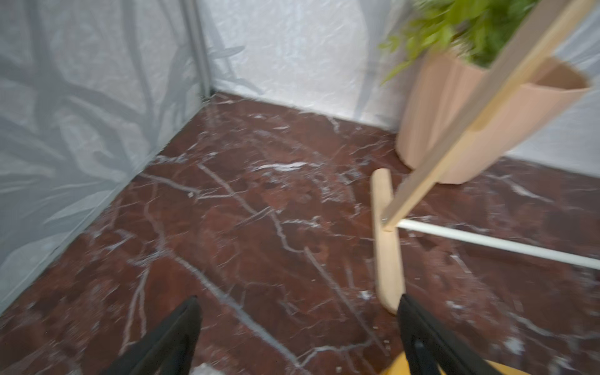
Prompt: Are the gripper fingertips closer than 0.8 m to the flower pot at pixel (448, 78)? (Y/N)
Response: Y

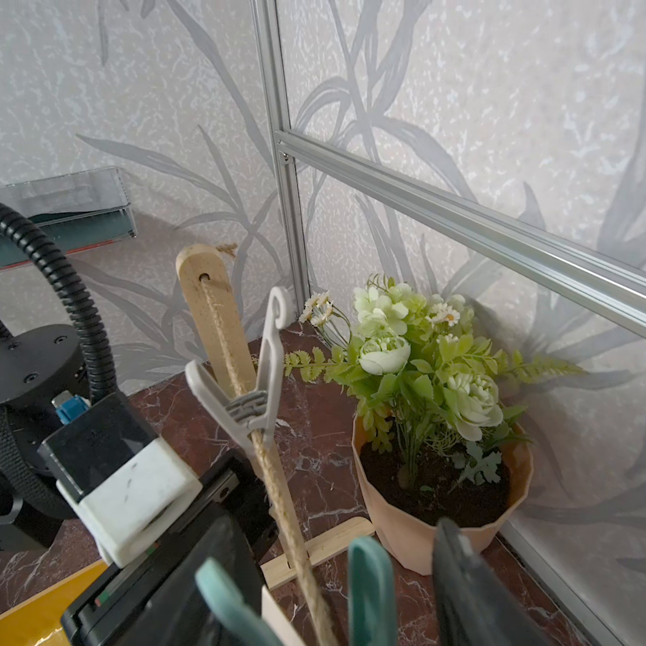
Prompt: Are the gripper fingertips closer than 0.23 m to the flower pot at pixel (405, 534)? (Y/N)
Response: N

